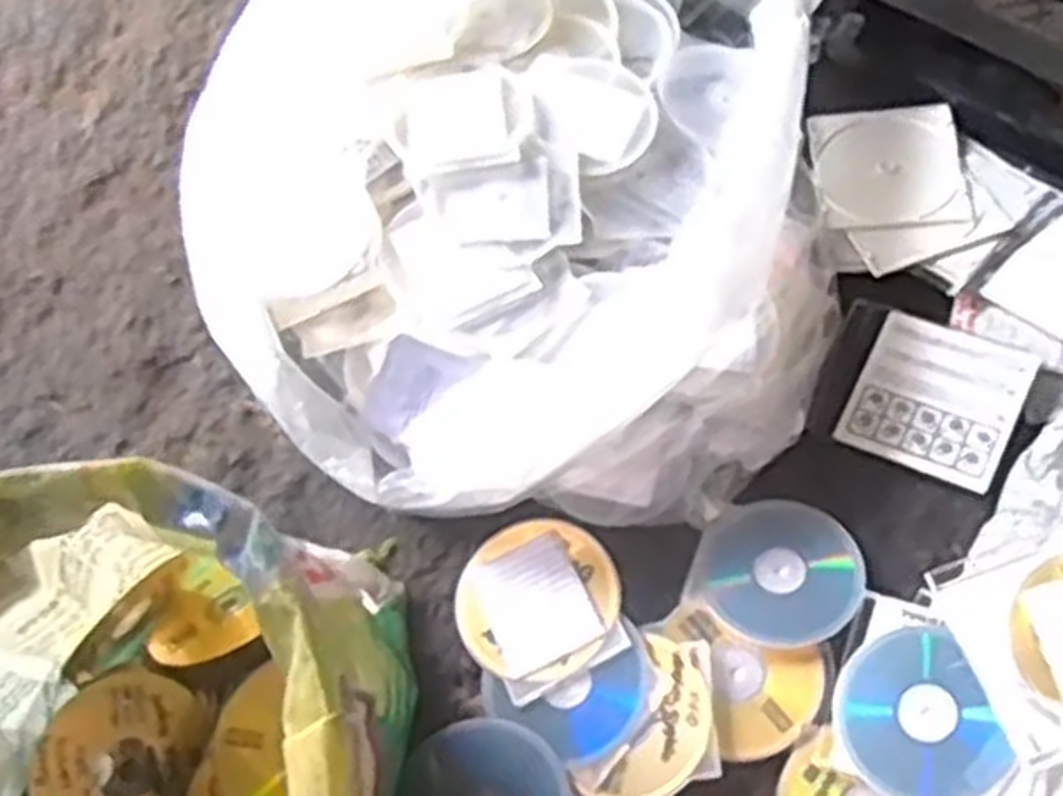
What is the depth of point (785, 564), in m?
0.854
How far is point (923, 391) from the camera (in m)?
0.914
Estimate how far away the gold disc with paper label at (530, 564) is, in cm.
86.1
